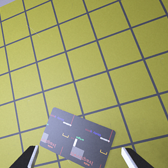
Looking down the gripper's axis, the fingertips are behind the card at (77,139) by 3.1 inches.
